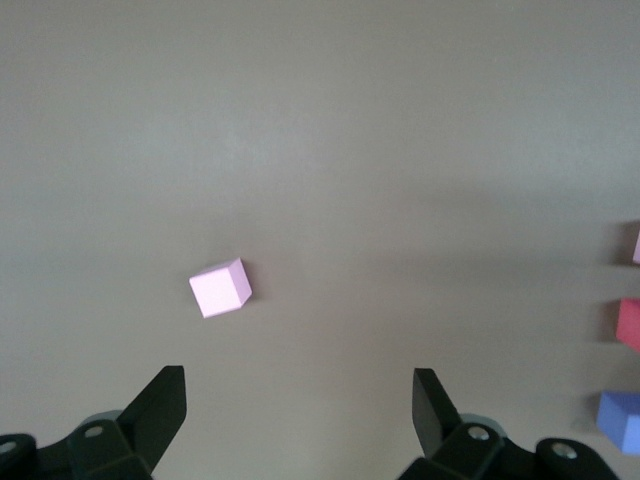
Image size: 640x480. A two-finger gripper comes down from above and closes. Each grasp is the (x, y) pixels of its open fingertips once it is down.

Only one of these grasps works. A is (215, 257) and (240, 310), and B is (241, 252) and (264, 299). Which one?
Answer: A

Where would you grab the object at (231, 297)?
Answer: [[201, 264], [241, 308]]

